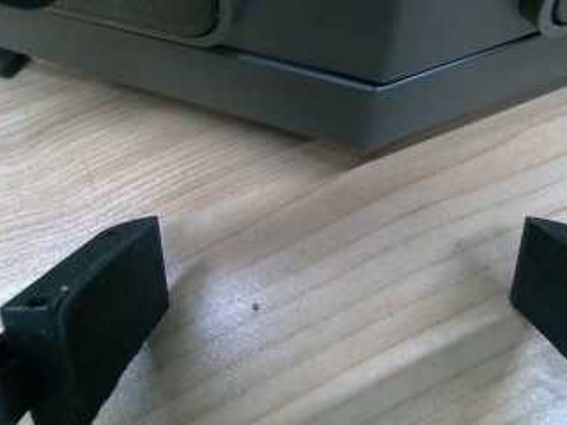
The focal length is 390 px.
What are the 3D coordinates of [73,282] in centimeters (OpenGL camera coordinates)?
(-3.5, -1.2, -6.5)

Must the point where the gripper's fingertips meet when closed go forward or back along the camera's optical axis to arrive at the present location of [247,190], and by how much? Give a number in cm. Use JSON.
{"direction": "forward", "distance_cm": 3.4}

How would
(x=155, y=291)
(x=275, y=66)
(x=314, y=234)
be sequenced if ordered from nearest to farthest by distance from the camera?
(x=155, y=291)
(x=275, y=66)
(x=314, y=234)

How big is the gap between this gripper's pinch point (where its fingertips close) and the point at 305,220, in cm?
2.9

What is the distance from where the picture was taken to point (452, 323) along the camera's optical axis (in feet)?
0.404

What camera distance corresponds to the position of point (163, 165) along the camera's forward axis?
0.153 meters

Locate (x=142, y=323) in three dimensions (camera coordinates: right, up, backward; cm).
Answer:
(-2.9, -2.3, -8.2)

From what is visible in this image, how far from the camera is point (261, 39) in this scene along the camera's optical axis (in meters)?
0.104

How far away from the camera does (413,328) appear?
119mm

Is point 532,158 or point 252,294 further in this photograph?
point 532,158

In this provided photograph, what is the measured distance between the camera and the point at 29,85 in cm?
16.9

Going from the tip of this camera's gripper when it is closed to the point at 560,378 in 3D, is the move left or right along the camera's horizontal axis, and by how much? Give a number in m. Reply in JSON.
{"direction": "right", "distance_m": 0.074}

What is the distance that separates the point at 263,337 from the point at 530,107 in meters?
0.147

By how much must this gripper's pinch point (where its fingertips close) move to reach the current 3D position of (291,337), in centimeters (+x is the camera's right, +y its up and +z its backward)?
(-1.2, -3.1, -0.5)

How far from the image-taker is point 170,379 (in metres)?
0.108

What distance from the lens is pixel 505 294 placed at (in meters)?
0.132

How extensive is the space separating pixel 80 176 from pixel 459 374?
0.149 meters

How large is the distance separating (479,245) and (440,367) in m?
0.049

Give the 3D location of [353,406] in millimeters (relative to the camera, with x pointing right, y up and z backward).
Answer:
(20, -54, -106)

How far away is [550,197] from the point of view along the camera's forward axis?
0.143m

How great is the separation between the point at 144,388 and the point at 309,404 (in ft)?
0.145

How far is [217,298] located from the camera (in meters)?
0.124

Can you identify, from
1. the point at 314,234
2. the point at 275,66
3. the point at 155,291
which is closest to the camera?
the point at 155,291

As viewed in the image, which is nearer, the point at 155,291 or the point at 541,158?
the point at 155,291

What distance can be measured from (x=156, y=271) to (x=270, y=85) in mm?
62

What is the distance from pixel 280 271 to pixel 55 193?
8.9 cm

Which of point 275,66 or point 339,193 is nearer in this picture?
point 275,66
